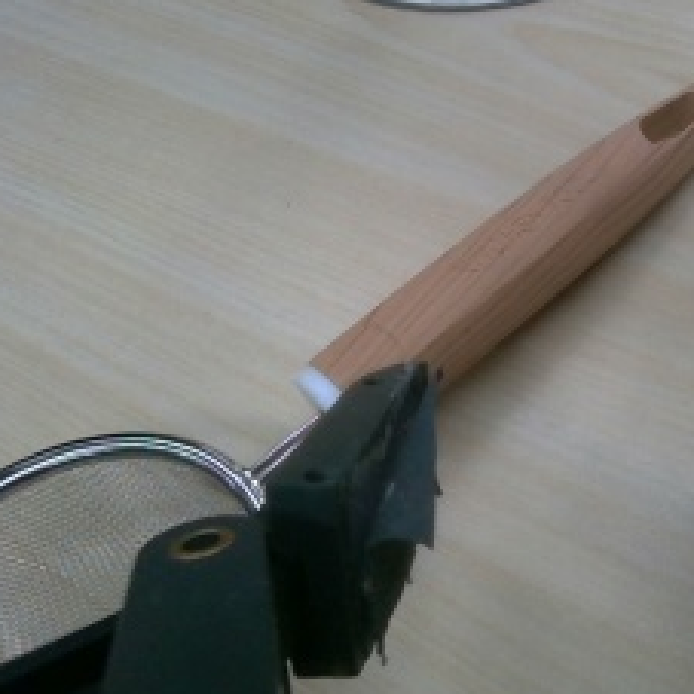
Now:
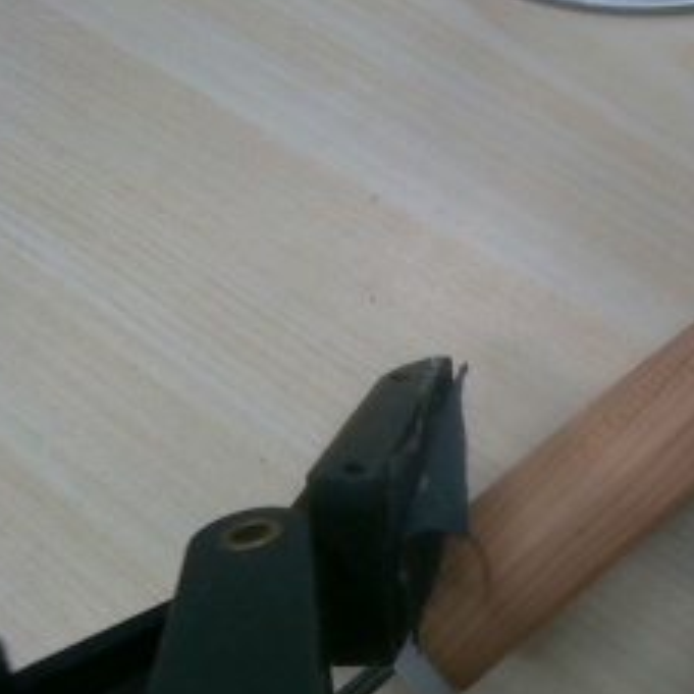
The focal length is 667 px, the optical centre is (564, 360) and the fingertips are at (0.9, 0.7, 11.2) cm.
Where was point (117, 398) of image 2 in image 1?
[97, 288]
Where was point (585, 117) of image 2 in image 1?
[443, 76]
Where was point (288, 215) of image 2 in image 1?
[227, 159]
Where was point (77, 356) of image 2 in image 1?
[68, 265]
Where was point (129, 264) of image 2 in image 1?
[108, 203]
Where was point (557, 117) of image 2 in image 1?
[424, 78]
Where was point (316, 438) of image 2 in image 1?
[245, 295]
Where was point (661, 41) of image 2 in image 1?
[498, 23]
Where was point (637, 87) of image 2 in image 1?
[481, 53]
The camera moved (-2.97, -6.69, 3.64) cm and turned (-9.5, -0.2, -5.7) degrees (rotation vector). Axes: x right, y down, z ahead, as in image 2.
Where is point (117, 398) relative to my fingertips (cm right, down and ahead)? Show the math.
Match in image 1: (97, 288)
Lens distortion: small
Corrected for the turn = (97, 288) rotated by (9.5, 0.2, 5.7) degrees = (98, 125)
Shift in y = 125 - 398 = -273 px
Pixels from centre = 125 - 360 = -235 px
Depth = (focal length · move down - pixels from centre · move ahead) / shift = (667 · (-6.69) - (-235) · 3.64) / (-273) = (-4462.23 - (-855.4)) / (-273) = -3606.83 / (-273) = 13.2 cm
Right of the camera = (x - centre x) · depth / focal length = (117 - 564) · 13.2 / 667 = -8.8 cm
Down from the camera = (y - centre y) · depth / focal length = (398 - 360) · 13.2 / 667 = 0.8 cm
From the fingertips = (right, down, depth) - fingertips = (-8.8, 0.8, 13.2) - (0.9, 0.7, 11.2) = (-9.7, 0.1, 2.0) cm
Is that point where the fingertips would close? no
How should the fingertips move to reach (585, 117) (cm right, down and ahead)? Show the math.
Match in image 1: (443, 76)
Lens distortion: small
Corrected for the turn = (443, 76) rotated by (9.5, 0.2, 5.7) degrees = (472, -78)
Shift in y = -78 - 117 = -195 px
Pixels from centre = -78 - 360 = -438 px
Depth = (focal length · move down - pixels from centre · move ahead) / shift = (667 · (-6.69) - (-438) · 3.64) / (-195) = (-4462.23 - (-1594.32)) / (-195) = -2867.91 / (-195) = 14.7 cm
Right of the camera = (x - centre x) · depth / focal length = (585 - 564) · 14.7 / 667 = 0.5 cm
Down from the camera = (y - centre y) · depth / focal length = (117 - 360) · 14.7 / 667 = -5.4 cm
From the fingertips = (right, down, depth) - fingertips = (0.5, -5.4, 14.7) - (0.9, 0.7, 11.2) = (-0.4, -6.1, 3.5) cm
Is that point where the fingertips would close? no
